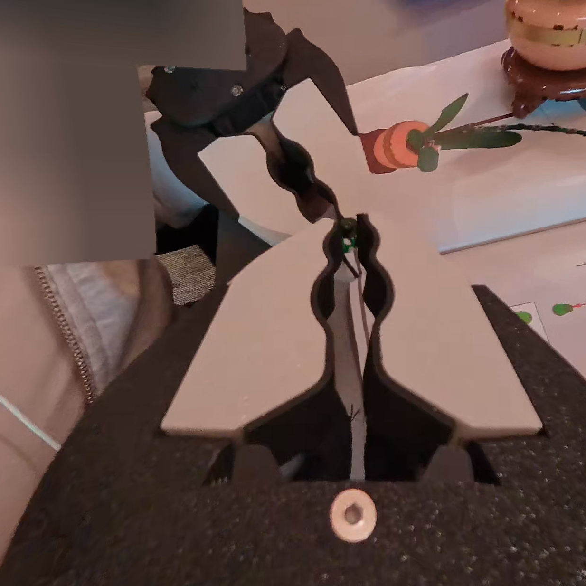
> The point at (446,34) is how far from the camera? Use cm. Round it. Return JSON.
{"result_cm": 31}
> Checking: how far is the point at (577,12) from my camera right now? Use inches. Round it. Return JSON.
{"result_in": 7}
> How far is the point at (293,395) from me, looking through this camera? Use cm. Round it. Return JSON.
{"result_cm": 7}
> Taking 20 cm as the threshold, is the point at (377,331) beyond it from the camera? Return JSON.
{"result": false}
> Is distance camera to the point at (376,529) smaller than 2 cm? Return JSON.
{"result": false}
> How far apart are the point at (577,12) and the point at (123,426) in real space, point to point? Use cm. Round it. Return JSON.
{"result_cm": 27}
